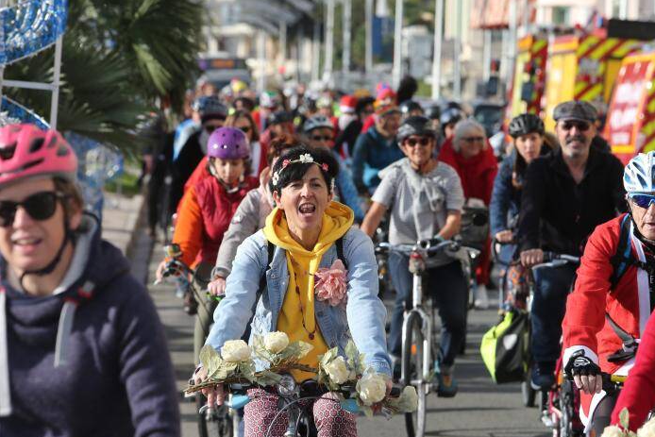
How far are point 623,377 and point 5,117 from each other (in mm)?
5839

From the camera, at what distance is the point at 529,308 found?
2004 cm

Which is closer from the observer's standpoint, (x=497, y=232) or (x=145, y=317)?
(x=145, y=317)

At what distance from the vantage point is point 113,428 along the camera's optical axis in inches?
266

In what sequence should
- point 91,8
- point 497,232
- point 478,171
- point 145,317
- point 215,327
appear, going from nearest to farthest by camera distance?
point 145,317, point 215,327, point 497,232, point 478,171, point 91,8

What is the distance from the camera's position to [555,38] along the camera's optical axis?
177 ft

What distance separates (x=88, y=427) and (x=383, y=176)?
13.3m

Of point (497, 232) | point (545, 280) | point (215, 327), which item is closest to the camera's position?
point (215, 327)

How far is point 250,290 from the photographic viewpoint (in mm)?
11621

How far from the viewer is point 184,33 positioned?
34.6 m

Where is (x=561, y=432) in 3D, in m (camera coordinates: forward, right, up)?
(16.27, 1.18, -1.08)

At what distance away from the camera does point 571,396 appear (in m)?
15.9

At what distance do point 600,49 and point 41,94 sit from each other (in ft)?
84.5

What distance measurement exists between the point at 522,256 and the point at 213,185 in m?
1.98

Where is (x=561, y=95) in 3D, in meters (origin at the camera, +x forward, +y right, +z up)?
(51.65, 3.75, 1.97)

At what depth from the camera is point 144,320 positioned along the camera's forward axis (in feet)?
22.0

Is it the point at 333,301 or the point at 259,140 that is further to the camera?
the point at 259,140

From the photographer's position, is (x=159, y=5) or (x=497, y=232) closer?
(x=497, y=232)

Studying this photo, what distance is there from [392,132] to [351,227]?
16.2 m

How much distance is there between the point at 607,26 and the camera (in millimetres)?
49847

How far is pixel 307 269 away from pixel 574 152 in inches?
231

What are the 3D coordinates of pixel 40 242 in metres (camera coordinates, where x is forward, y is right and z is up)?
(6.72, -0.60, -0.05)

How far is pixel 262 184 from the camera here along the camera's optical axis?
16.0 metres
